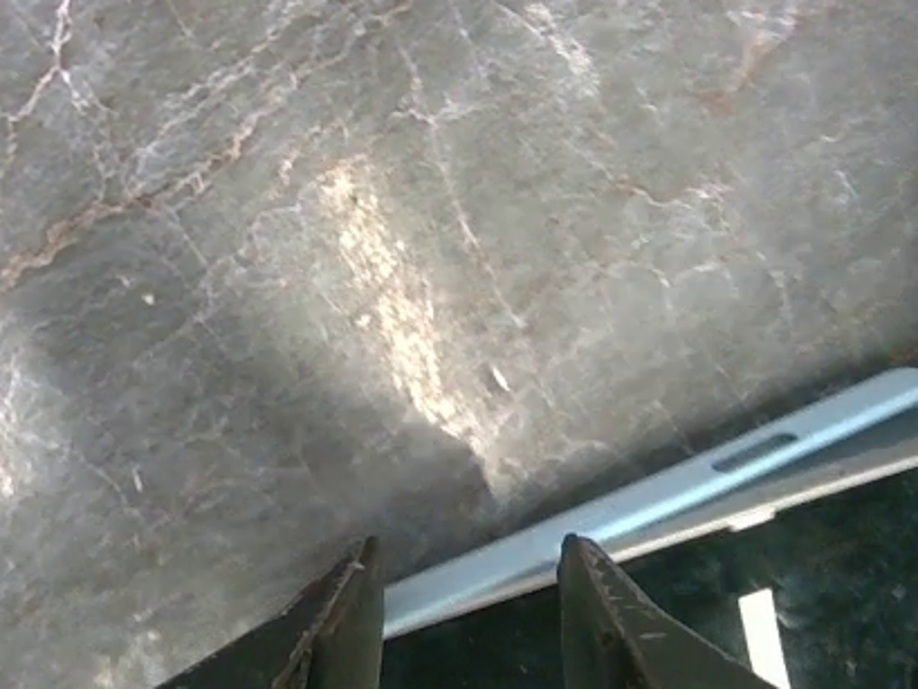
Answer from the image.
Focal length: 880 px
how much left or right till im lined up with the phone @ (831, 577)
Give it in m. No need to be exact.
Best guess: 0.07 metres right.
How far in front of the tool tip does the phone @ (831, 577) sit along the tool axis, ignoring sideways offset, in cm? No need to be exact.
Estimated 1 centimetre.
